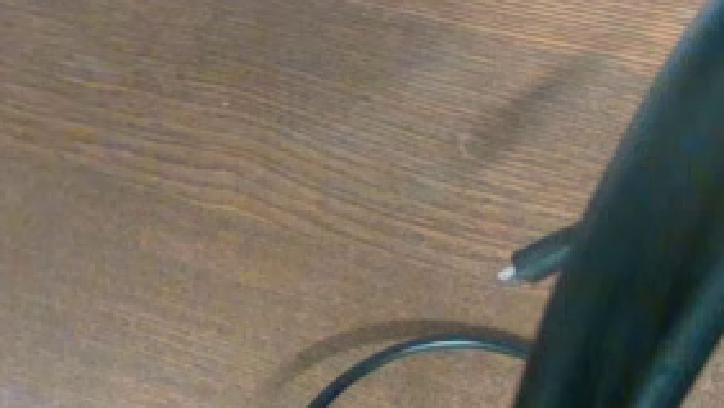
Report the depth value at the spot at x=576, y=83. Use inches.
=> Roughly 13.9 in
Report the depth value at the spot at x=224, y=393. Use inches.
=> Roughly 14.0 in
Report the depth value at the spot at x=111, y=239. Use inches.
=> Roughly 15.4 in
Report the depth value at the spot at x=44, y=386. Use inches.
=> Roughly 15.0 in
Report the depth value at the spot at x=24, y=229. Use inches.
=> Roughly 16.0 in
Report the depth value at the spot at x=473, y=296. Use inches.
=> Roughly 13.3 in
